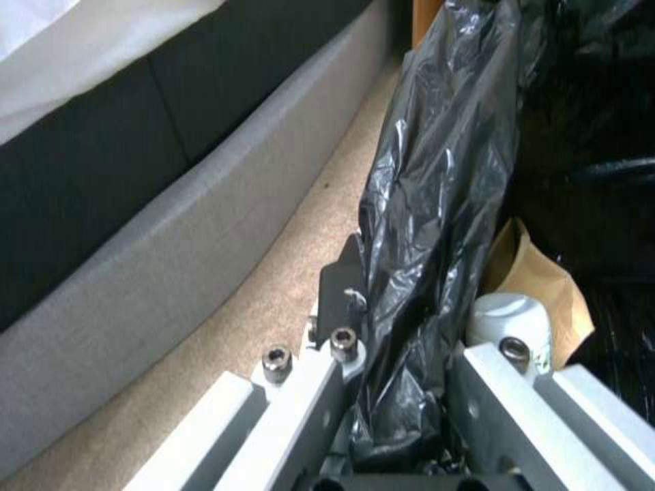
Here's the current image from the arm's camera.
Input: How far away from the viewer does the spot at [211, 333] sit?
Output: 21.6 inches
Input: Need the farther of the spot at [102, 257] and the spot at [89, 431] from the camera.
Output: The spot at [89, 431]
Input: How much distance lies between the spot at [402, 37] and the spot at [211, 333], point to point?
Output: 33.6 inches
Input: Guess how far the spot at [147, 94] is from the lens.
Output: 15.4 inches
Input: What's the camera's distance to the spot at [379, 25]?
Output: 33.0 inches
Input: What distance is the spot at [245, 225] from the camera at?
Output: 22.1 inches
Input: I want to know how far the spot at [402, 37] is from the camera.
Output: 39.5 inches
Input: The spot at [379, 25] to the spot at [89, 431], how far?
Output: 34.0 inches
